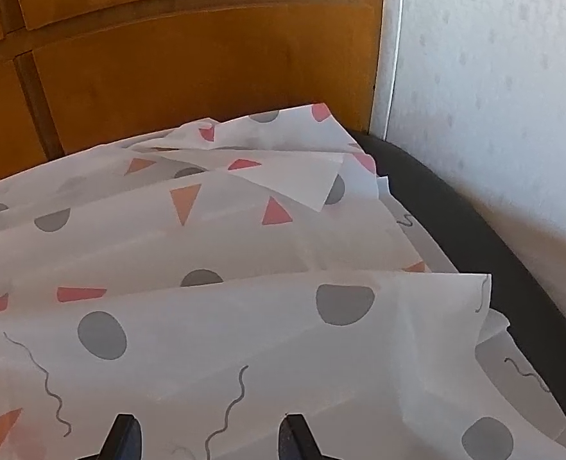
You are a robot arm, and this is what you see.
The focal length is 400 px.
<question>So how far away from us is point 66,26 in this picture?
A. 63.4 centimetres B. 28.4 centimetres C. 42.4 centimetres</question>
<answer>B. 28.4 centimetres</answer>
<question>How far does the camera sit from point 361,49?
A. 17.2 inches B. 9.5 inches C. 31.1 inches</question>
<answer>A. 17.2 inches</answer>
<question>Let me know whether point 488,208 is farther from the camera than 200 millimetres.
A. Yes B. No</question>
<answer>A. Yes</answer>
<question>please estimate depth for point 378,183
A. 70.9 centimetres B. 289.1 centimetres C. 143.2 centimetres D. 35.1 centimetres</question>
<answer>D. 35.1 centimetres</answer>
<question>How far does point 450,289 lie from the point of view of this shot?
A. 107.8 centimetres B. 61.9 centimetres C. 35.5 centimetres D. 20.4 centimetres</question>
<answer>D. 20.4 centimetres</answer>
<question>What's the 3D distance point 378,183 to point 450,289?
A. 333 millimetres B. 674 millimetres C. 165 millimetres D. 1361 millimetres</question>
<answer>C. 165 millimetres</answer>
